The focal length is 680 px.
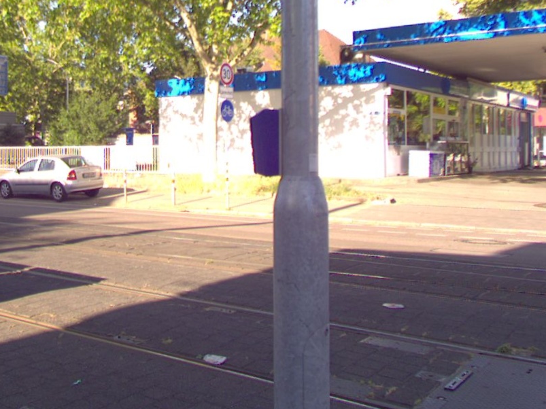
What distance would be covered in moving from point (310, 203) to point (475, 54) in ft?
36.4

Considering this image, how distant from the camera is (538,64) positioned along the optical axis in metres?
30.2

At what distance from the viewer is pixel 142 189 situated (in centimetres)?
2400

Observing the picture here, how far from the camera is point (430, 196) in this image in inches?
789

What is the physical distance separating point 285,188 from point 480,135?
17.4 m

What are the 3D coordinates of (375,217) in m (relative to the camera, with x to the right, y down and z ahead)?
(2.22, 0.26, 16.31)

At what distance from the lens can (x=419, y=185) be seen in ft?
73.6

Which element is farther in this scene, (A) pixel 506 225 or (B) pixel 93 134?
(B) pixel 93 134

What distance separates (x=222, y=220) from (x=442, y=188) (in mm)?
8628

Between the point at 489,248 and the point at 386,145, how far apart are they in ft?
45.0

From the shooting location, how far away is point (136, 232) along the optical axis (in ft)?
36.6

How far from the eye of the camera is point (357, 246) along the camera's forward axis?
399 inches

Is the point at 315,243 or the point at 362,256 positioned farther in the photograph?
the point at 315,243

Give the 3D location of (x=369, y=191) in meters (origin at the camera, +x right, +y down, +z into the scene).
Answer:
(2.76, -0.42, 21.45)

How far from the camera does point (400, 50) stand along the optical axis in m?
24.7

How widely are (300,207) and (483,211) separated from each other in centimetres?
414

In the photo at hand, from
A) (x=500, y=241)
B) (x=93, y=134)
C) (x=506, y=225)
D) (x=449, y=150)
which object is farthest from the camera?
(x=93, y=134)

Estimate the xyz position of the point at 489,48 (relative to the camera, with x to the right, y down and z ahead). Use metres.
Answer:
(7.16, -5.22, 24.90)

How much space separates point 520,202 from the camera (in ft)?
61.4

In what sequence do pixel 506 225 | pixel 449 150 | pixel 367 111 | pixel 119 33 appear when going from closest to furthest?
1. pixel 506 225
2. pixel 119 33
3. pixel 367 111
4. pixel 449 150

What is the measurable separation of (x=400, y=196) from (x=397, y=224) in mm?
4939

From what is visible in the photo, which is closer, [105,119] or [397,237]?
[397,237]

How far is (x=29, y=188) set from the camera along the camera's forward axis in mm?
20995
